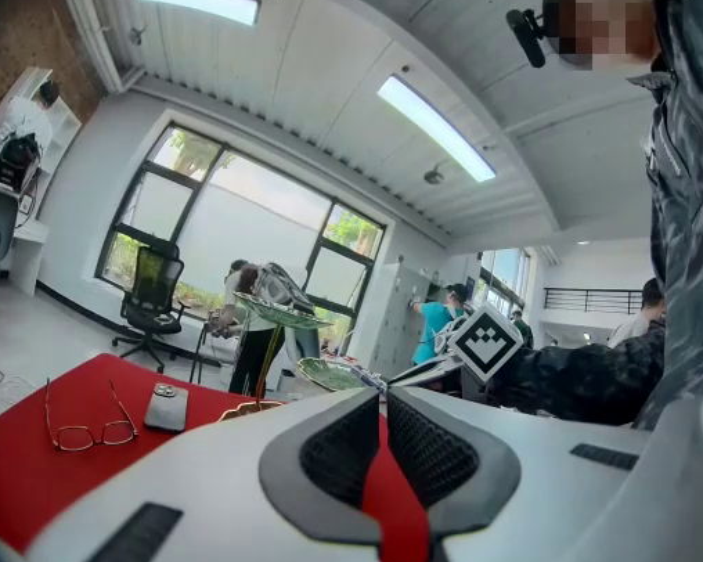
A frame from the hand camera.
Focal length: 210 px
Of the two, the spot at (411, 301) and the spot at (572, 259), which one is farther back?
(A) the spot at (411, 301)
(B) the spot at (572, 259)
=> B
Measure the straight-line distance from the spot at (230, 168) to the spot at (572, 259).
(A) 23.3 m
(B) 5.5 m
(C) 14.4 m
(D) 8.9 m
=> D
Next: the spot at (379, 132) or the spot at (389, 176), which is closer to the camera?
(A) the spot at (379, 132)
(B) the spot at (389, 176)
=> A
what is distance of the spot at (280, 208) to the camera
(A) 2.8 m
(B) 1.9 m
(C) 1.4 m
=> A
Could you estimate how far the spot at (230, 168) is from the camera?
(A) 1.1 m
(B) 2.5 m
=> B
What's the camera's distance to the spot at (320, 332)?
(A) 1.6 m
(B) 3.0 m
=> B
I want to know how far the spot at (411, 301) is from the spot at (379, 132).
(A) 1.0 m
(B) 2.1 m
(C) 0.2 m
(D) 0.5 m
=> B
